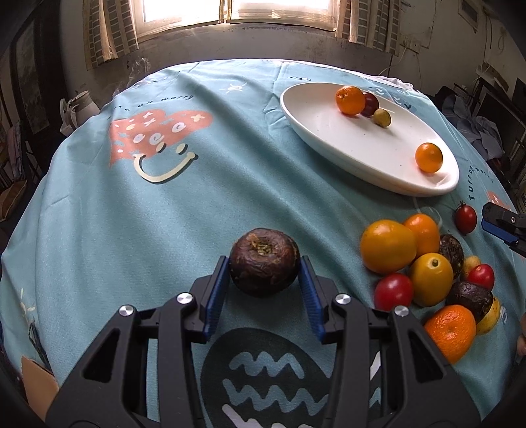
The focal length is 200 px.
Of the statements the small yellow-green fruit at 382,117 is nearer or the dark wrinkled passion fruit at 264,262 is nearer, regarding closeness to the lens, which one is an error?
Answer:
The small yellow-green fruit is nearer.
If a cover slid in from the right edge of the image, would the small yellow-green fruit at 382,117 be hidden before or after the dark wrinkled passion fruit at 264,262?
Answer:
Before.
Someone named the side of the dark wrinkled passion fruit at 264,262 that the small yellow-green fruit at 382,117 is on and got it right. Which side did they name, left or right?
Answer:
Right.
Does reaching the dark wrinkled passion fruit at 264,262 with the camera take a longer move than reaching the small yellow-green fruit at 382,117?
Answer:
No.
